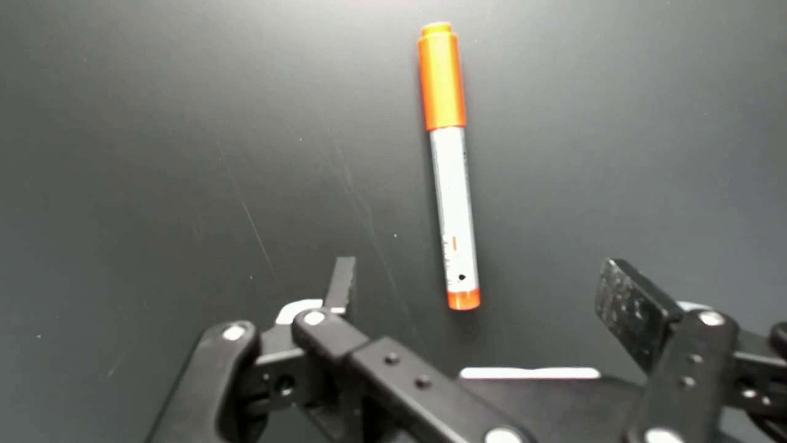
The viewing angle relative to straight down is 7 degrees.
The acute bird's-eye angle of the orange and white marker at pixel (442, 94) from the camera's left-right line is 83 degrees.
